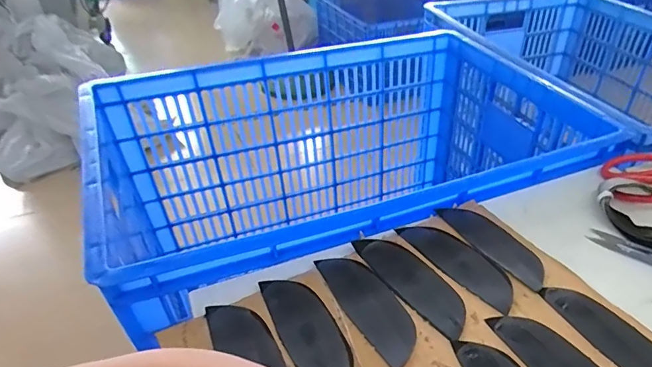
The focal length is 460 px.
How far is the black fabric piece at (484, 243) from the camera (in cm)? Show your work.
Opposite edges: (437, 209), (543, 286)
Physical size ≈ 13.7 cm
Size in pixels = √((543 - 437)² + (286 - 209)²) = 131 px
Distance from the camera = focal length × physical size / size in pixels = 460 × 13.7 / 131 = 48.1 cm
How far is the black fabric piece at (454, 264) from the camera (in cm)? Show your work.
Opposite edges: (398, 228), (510, 308)
Physical size ≈ 13.7 cm
Size in pixels = √((510 - 398)² + (308 - 228)²) = 138 px
Distance from the camera = focal length × physical size / size in pixels = 460 × 13.7 / 138 = 45.7 cm
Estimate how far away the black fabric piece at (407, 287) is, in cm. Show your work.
Opposite edges: (356, 240), (461, 334)
Physical size ≈ 13.4 cm
Size in pixels = √((461 - 356)² + (334 - 240)²) = 141 px
Distance from the camera = focal length × physical size / size in pixels = 460 × 13.4 / 141 = 43.7 cm
